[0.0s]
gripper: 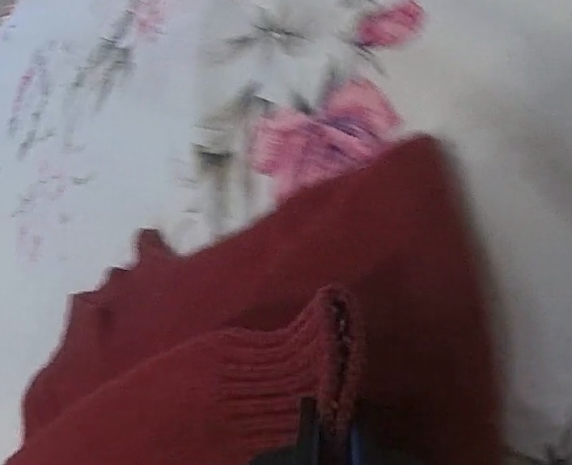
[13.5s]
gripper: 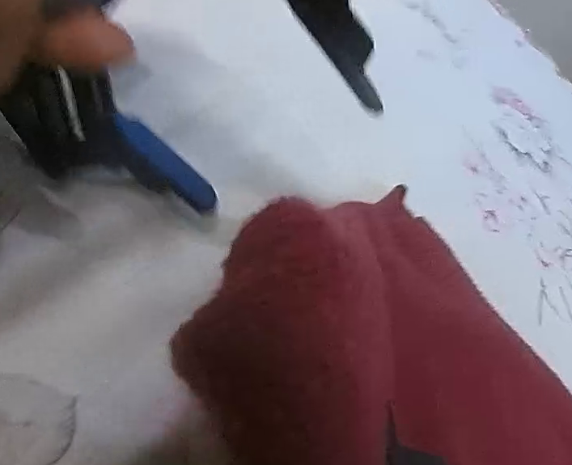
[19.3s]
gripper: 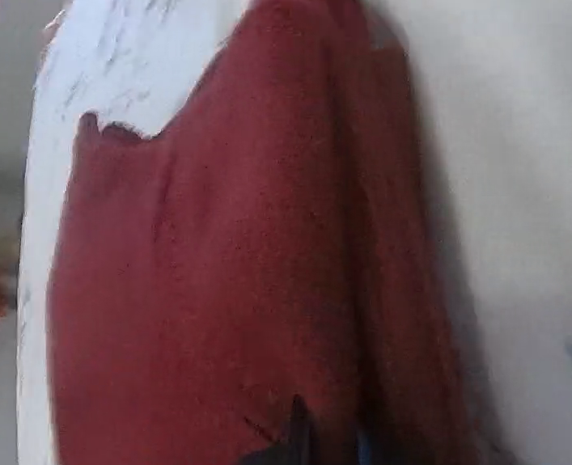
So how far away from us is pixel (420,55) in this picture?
13.3 cm.

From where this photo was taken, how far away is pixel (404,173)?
12.4 cm.

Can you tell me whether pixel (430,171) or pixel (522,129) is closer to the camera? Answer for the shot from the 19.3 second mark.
Pixel (522,129).

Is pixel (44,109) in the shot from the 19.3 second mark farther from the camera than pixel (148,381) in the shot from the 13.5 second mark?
Yes.

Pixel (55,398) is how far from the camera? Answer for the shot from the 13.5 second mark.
13.6 cm.

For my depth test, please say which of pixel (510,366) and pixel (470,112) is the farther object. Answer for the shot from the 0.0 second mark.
Pixel (470,112).

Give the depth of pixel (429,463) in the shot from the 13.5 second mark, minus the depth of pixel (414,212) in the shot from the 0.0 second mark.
-7.3 cm.

